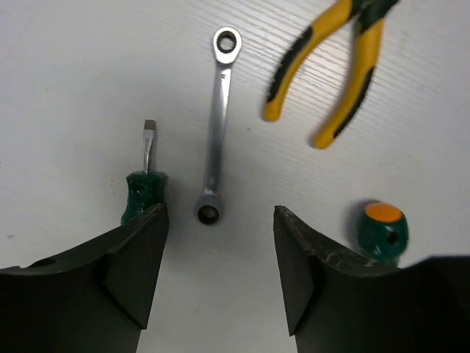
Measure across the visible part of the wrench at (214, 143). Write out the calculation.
Physical size ~ 13.6 cm
Edge pixels: (205, 224), (229, 27)
Size in the image = sqrt((229 - 205)**2 + (224 - 27)**2) = 198 px
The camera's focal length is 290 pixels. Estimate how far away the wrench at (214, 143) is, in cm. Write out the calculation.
Depth = focal length * physical size / size in the image = 290 * 13.6 / 198 = 19.9 cm
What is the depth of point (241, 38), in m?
0.18
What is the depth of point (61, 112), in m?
0.21
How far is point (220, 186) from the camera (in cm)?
21.7
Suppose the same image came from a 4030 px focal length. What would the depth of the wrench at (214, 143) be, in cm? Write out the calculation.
Depth = focal length * physical size / size in the image = 4030 * 13.6 / 198 = 276.8 cm
